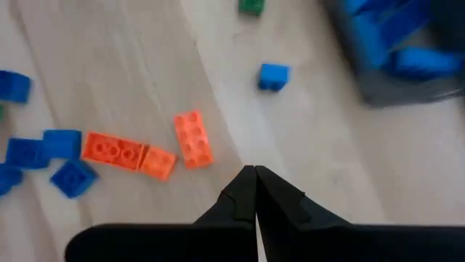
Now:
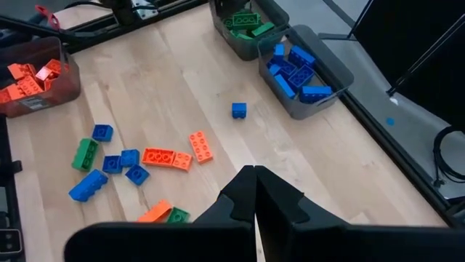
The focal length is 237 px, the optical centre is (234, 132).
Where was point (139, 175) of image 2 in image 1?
[77, 180]
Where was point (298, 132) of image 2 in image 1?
[369, 134]
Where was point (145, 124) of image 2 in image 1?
[95, 79]
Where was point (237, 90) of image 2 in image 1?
[272, 33]
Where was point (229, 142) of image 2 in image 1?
[246, 135]
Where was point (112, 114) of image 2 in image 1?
[30, 48]
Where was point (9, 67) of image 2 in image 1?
out of view
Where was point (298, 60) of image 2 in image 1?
out of view
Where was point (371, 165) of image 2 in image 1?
out of view
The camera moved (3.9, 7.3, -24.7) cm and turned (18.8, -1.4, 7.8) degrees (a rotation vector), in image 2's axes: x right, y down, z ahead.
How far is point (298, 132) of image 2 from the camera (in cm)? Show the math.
Same point in image 1: (369, 134)
Lens distortion: small
Without the rotation = (369, 134) rotated by (-18.8, 1.4, -7.8) degrees = (388, 195)
Shift in x = 388 − 298 = 90 px
Pixels from centre = 388 − 234 = 154 px
Depth = (focal length × move right − pixels from centre × move ahead) ÷ shift = (237 × 3.9 − 154 × (-24.7)) ÷ 90 = (924.3 − (-3803.8)) ÷ 90 = 4728.1 ÷ 90 = 52.5 cm
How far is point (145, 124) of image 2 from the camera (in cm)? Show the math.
Same point in image 1: (95, 79)
Lens distortion: small
Without the rotation = (95, 79) rotated by (-18.8, 1.4, -7.8) degrees = (103, 176)
Shift in y = 176 − 124 = 52 px
Pixels from centre = 176 − 132 = 44 px
Depth = (focal length × move down − pixels from centre × move ahead) ÷ shift = (237 × 7.3 − 44 × (-24.7)) ÷ 52 = (1730.1 − (-1086.8)) ÷ 52 = 2816.9 ÷ 52 = 54.2 cm
